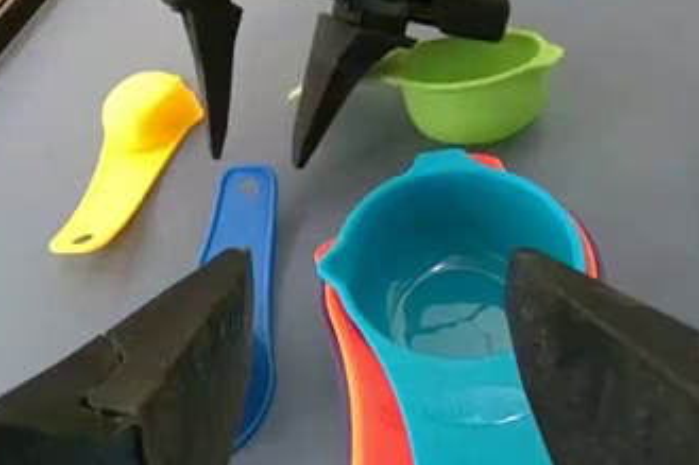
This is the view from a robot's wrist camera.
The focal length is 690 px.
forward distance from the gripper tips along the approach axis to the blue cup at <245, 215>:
19 cm
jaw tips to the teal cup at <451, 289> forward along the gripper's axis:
11 cm
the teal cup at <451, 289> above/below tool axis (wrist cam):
7 cm down
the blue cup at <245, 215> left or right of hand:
left
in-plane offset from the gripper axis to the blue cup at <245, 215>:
4 cm left, 8 cm down
